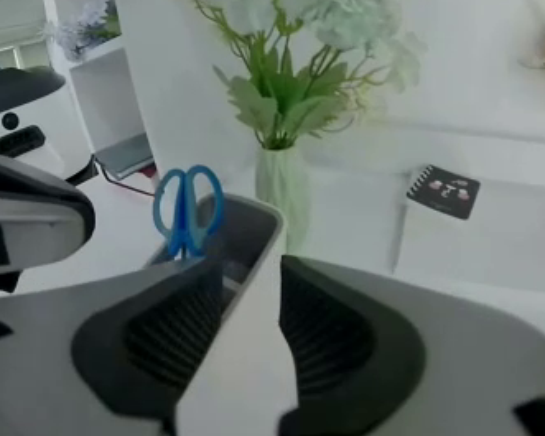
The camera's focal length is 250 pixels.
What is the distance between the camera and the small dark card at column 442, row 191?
Roughly 29.8 cm.
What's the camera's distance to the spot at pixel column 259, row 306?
Roughly 20.0 cm.
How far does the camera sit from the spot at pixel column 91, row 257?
Roughly 30.2 cm.
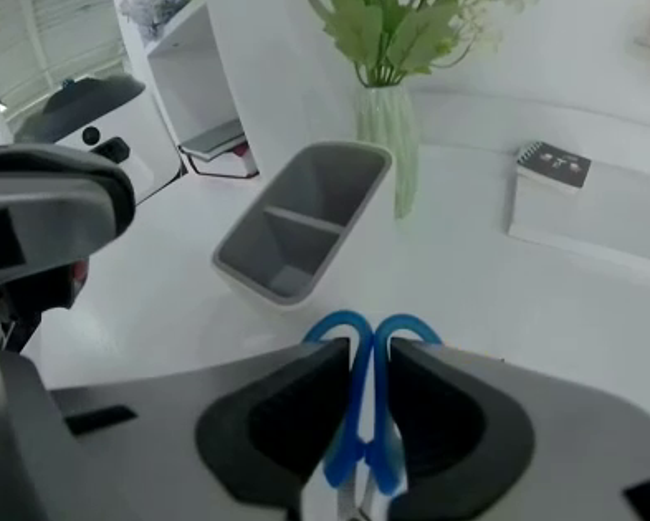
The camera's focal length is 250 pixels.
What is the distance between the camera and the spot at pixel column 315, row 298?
Roughly 12.8 cm.
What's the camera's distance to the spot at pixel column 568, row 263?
Roughly 14.9 cm.
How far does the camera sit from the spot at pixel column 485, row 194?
Roughly 23.3 cm.
